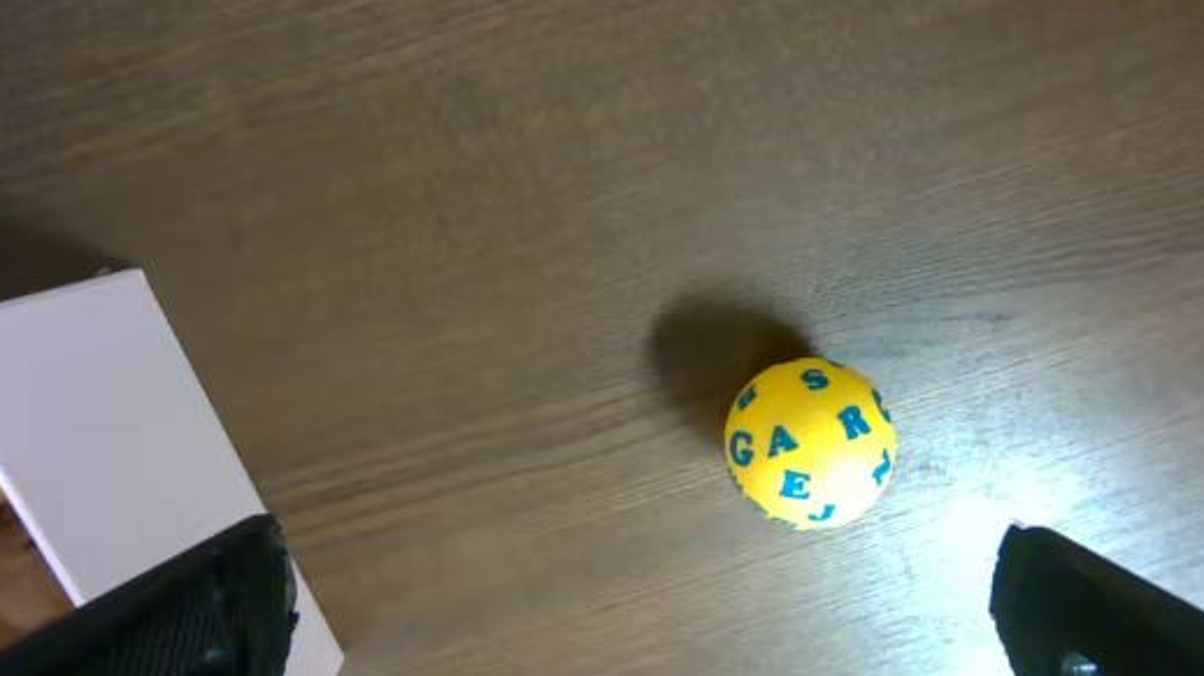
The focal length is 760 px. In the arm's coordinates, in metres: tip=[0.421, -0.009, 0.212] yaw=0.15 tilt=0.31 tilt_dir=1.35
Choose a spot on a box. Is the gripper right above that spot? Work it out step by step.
Box: pixel (77, 414)
Where the gripper would land: (593, 293)
Error right in the picture: about -0.161 m
Error up in the picture: about -0.026 m
Picture right, in the arm's axes = (cos(yaw), sin(yaw)) = (cos(0.15), sin(0.15)) = (0.989, 0.149)
Picture up, in the arm's axes = (-sin(yaw), cos(yaw)) = (-0.149, 0.989)
Move = error right * picture right + error up * picture up = -0.161 * (0.989, 0.149) + (-0.026) * (-0.149, 0.989) = (-0.155, -0.050) m
New position = tip + move = (0.421, -0.009) + (-0.155, -0.050) = (0.266, -0.059) m
Length of the move = sqrt((-0.155)^2 + (-0.050)^2) = 0.163 m
Lined up (within 0.02 m)? 0.163 >= 0.02, so no
